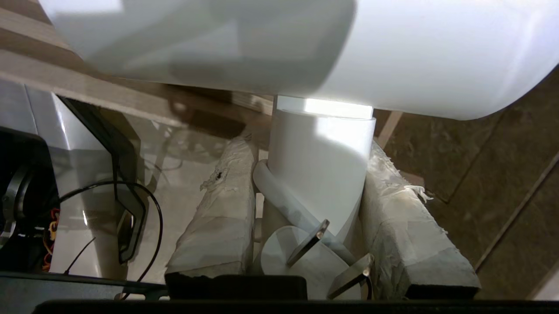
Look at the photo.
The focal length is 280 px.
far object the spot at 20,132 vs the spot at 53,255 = the spot at 53,255
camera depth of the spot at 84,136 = 48.4 cm
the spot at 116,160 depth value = 54.5 cm
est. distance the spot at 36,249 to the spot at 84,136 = 23.2 cm
